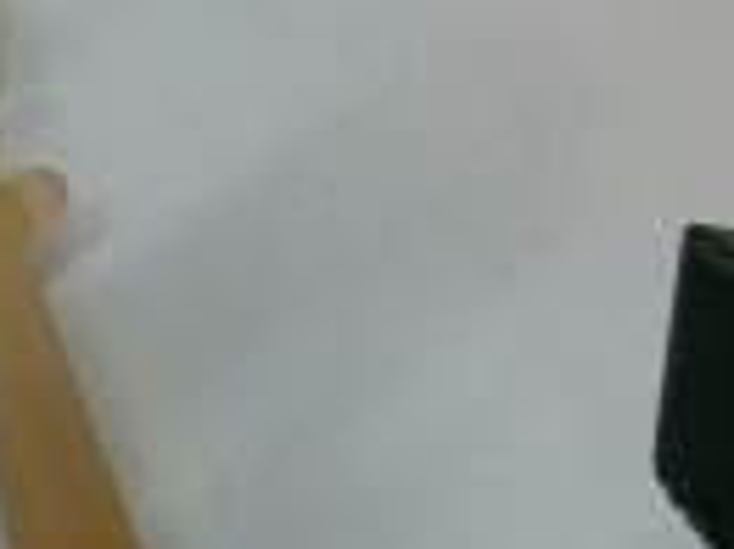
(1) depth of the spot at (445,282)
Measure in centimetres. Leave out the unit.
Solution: 19.0
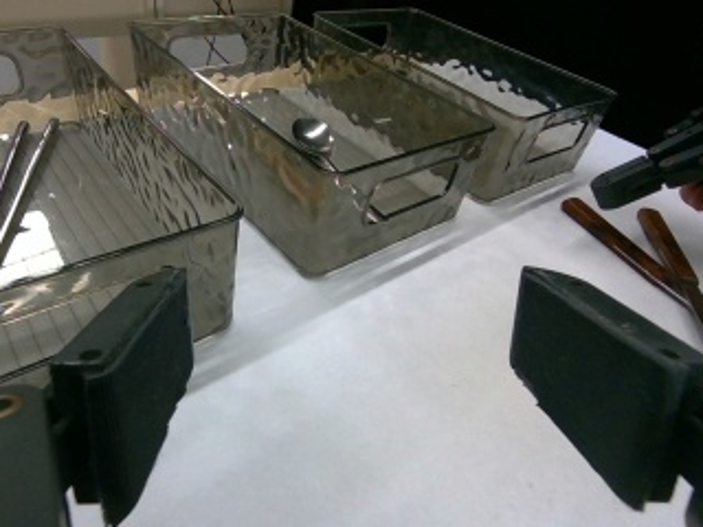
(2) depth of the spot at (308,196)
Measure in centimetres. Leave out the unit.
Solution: 26.1
